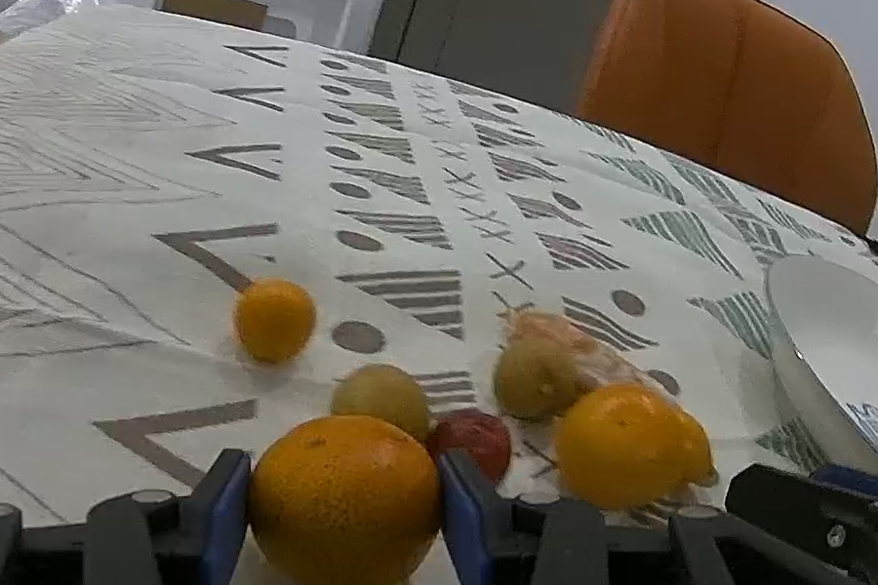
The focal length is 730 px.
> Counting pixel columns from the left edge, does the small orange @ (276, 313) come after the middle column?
No
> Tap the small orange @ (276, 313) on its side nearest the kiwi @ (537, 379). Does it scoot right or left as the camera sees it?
Left
